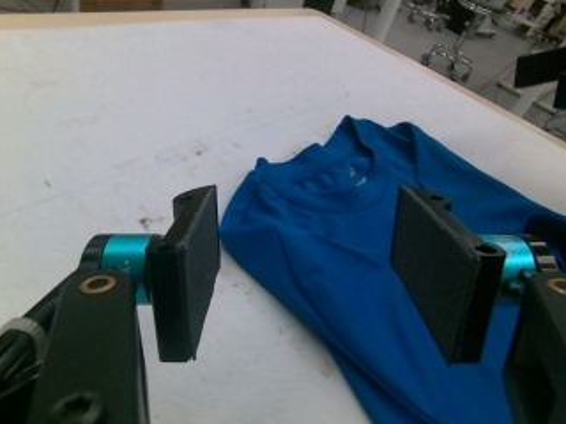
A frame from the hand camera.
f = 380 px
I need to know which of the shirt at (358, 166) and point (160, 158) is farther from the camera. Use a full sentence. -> In terms of distance to the camera, between the shirt at (358, 166) and point (160, 158) the larger belongs to the shirt at (358, 166).
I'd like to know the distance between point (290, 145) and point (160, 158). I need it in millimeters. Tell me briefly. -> Straight-line distance, point (290, 145) to point (160, 158): 109 millimeters.
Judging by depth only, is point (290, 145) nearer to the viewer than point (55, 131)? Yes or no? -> no
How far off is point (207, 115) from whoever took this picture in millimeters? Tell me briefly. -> The depth of point (207, 115) is 307 millimeters.
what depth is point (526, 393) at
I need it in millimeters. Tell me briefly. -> The photo places point (526, 393) at a depth of 72 millimeters.
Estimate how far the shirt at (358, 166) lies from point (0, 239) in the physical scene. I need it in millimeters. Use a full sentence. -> The estimated distance from the shirt at (358, 166) to point (0, 239) is 235 millimeters.
